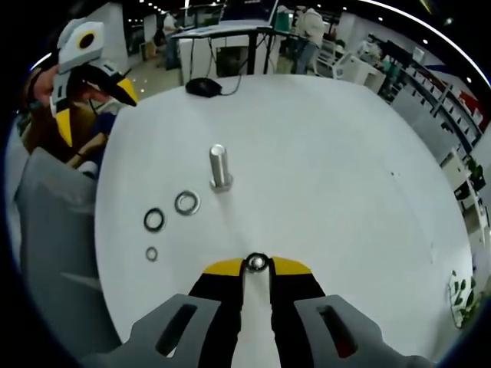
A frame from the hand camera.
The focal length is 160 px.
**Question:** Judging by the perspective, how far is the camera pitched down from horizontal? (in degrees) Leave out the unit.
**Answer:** 58

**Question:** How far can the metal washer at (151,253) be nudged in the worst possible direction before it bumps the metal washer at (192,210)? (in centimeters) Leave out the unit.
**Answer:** 5.9

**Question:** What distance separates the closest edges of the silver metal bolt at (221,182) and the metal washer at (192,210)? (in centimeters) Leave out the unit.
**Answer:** 2.3

